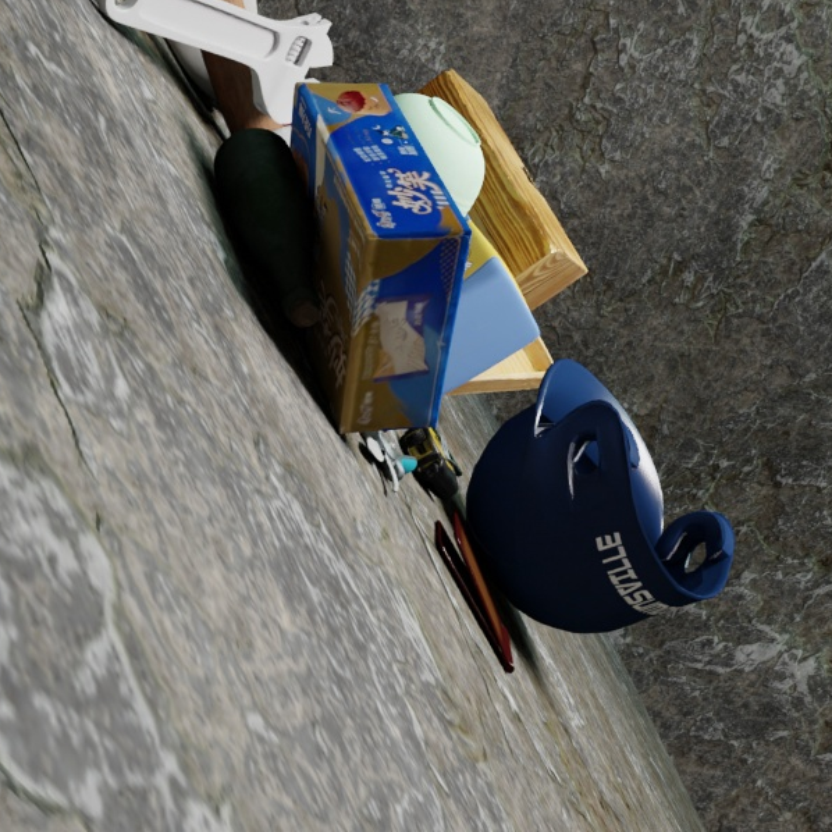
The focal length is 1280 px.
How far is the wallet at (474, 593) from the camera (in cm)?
102.2
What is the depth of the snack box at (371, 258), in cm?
85.5
